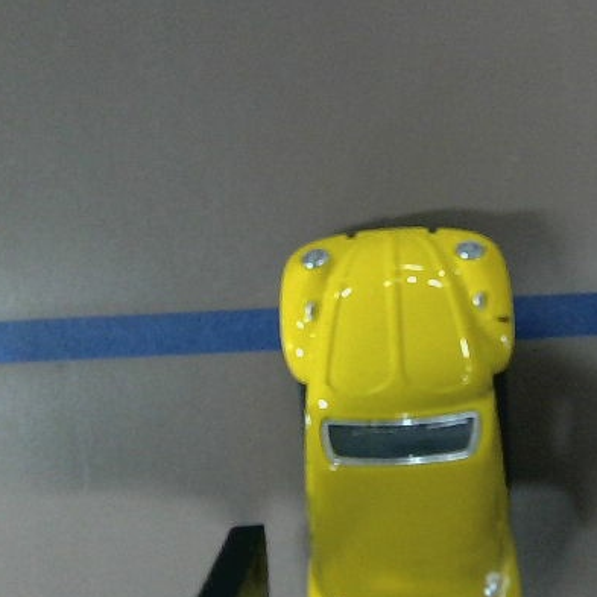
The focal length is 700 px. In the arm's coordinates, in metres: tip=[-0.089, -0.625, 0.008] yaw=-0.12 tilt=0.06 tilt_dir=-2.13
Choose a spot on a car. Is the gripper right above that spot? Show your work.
Car: pixel (397, 315)
Going straight down, the gripper lands at: (453, 544)
Offset right in the image ~ -0.012 m
Offset up in the image ~ 0.056 m
Image right, in the arm's axes = (cos(yaw), sin(yaw)) = (cos(-0.12), sin(-0.12)) = (0.993, -0.120)
Image up, in the arm's axes = (-sin(yaw), cos(yaw)) = (0.120, 0.993)
Move = offset right * image right + offset up * image up = -0.012 * (0.993, -0.120) + 0.056 * (0.120, 0.993) = (-0.005, 0.057) m
Target = tip + move = (-0.089, -0.625) + (-0.005, 0.057) = (-0.094, -0.568) m
Length of the move = sqrt((-0.005)**2 + 0.057**2) = 0.057 m
Lined up (within 0.02 m)? 0.057 >= 0.02, so no
